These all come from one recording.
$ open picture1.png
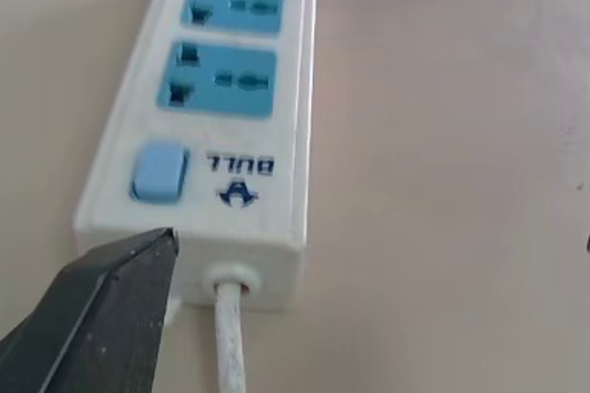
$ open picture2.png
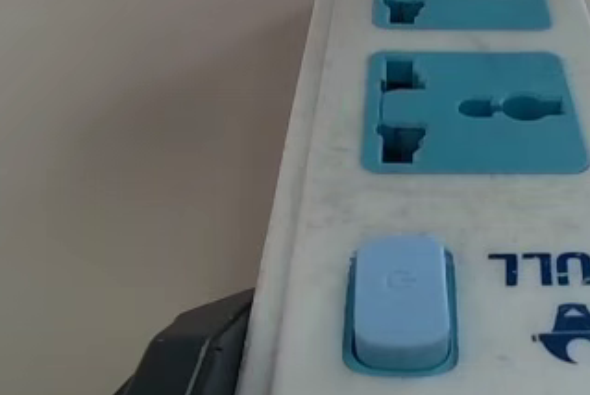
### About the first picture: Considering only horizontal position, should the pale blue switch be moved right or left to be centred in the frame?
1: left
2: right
2

